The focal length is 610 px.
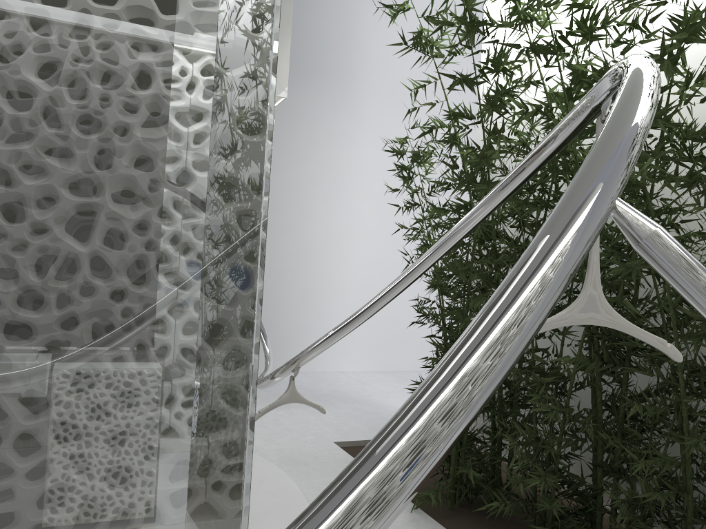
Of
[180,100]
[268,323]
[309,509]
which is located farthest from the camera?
[268,323]

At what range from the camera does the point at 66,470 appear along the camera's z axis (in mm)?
1286

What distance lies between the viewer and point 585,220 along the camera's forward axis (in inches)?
26.8

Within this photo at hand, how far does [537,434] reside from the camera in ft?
11.6

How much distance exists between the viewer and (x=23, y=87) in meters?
1.25

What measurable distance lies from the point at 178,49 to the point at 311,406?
206 centimetres

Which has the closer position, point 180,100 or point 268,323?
point 180,100

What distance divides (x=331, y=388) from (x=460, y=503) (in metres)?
3.70

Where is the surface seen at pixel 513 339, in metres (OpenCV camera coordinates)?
(0.16, 0.07, 0.59)

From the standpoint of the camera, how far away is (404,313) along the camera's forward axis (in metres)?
9.44

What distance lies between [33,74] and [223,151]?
16.1 inches

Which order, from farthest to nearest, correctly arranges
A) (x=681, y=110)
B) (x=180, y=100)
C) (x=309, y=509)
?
1. (x=681, y=110)
2. (x=180, y=100)
3. (x=309, y=509)

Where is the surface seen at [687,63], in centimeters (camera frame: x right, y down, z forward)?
(206, -124, 377)

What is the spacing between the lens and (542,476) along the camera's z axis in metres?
3.42

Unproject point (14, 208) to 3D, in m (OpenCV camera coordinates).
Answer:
(-0.69, -0.11, 1.24)

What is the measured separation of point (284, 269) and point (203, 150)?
24.0ft

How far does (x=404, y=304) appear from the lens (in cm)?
943

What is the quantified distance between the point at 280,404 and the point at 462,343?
2455 millimetres

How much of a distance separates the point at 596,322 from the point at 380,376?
753cm

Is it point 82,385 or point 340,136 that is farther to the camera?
point 340,136

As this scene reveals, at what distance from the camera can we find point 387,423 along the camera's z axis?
1.81ft

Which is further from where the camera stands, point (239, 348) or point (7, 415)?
point (239, 348)

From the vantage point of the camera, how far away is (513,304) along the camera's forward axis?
0.61 m
